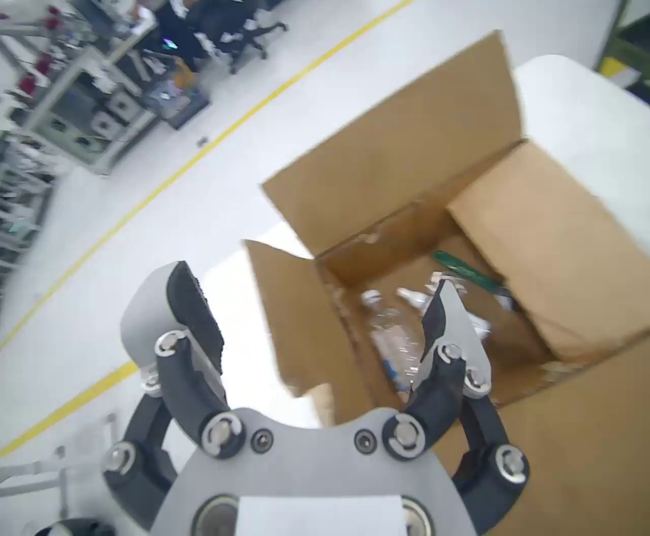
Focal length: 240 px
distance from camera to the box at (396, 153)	26.8 centimeters.
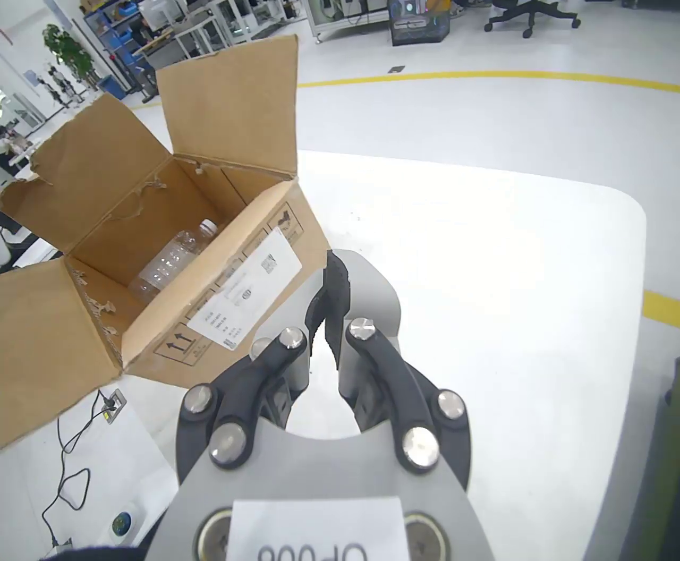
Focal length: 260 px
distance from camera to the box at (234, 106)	26.9 centimeters.
